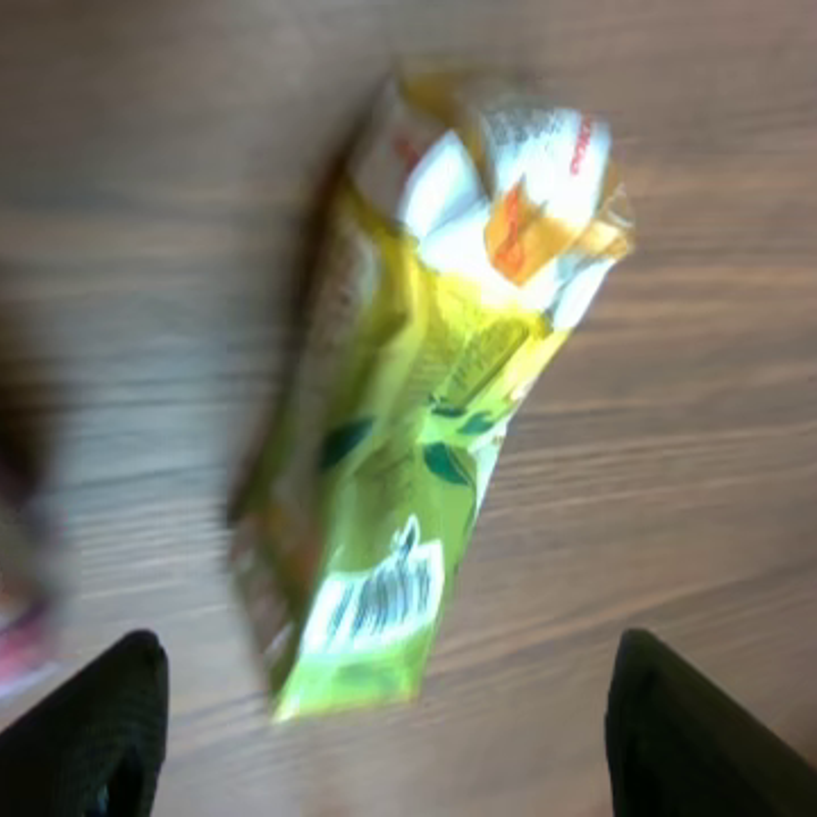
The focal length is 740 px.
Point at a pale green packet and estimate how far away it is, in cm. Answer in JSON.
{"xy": [479, 237], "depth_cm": 12.3}
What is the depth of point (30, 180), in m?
0.143
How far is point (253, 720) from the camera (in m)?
0.259
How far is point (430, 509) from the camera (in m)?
0.164
